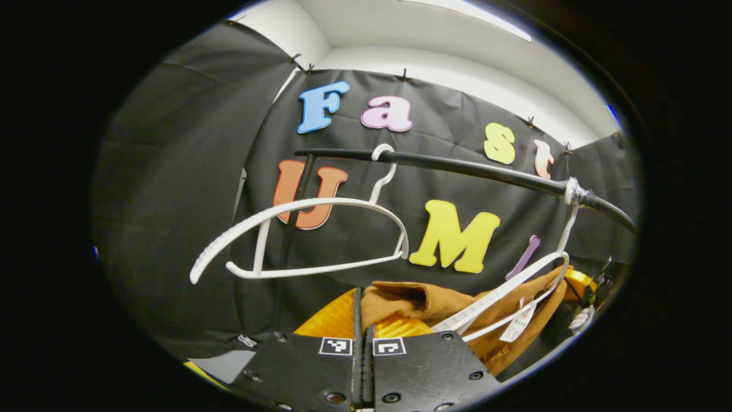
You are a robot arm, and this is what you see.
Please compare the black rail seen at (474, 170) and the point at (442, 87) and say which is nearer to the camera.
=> The black rail seen at (474, 170)
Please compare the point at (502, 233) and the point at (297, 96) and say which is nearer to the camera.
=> The point at (502, 233)
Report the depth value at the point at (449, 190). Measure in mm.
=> ~637 mm
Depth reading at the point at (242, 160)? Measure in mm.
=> ~614 mm
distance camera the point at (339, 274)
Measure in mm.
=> ~643 mm
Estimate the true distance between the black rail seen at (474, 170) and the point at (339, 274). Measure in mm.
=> ~613 mm
